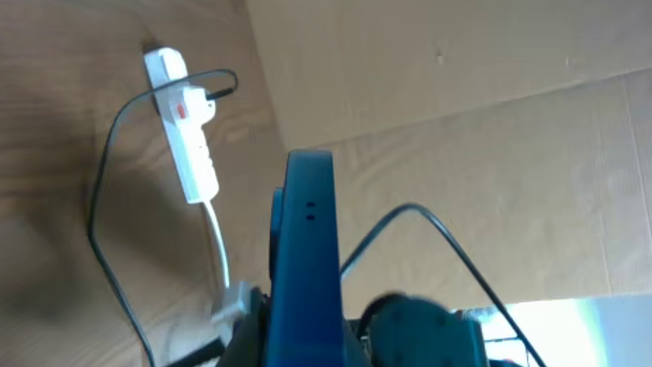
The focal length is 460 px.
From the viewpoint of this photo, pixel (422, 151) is 91.1 centimetres away.
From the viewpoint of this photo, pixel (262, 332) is 8.3 centimetres away.
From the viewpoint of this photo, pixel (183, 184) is 59.5 centimetres away.
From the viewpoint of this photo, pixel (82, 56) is 46.3 centimetres away.
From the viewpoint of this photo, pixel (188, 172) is 59.0 centimetres away.
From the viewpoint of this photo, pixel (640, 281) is 85.6 centimetres away.
